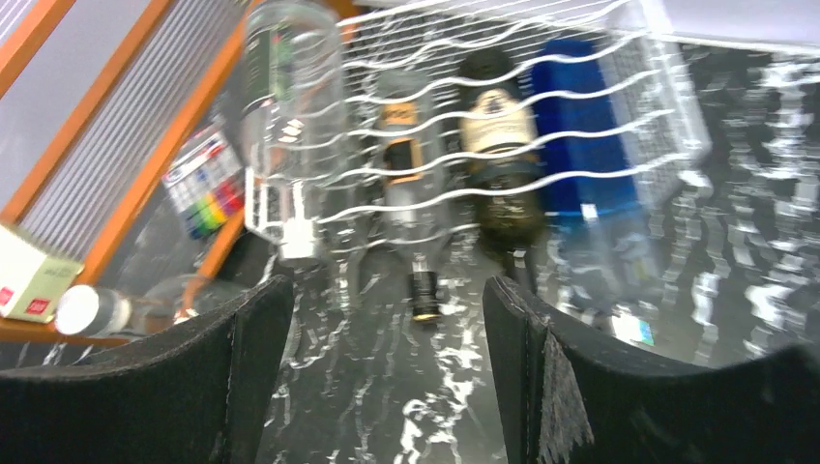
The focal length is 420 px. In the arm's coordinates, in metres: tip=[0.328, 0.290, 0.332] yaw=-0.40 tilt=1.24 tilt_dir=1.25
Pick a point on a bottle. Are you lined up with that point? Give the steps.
Bottle: at (417, 227)
Spot straight below the gripper: (467, 354)
Error right in the image: about -0.037 m
Error up in the image: about 0.119 m
Image right, in the arm's axes = (cos(yaw), sin(yaw)) = (cos(-0.40), sin(-0.40)) = (0.921, -0.389)
Image up, in the arm's axes = (-sin(yaw), cos(yaw)) = (0.389, 0.921)
Move = error right * image right + error up * image up = -0.037 * (0.921, -0.389) + 0.119 * (0.389, 0.921) = (0.012, 0.124) m
Goal = tip + move = (0.328, 0.290) + (0.012, 0.124) = (0.340, 0.414) m
Distance to move = sqrt(0.012^2 + 0.124^2) = 0.125 m
Lined up (within 0.02 m)? 0.125 >= 0.02, so no
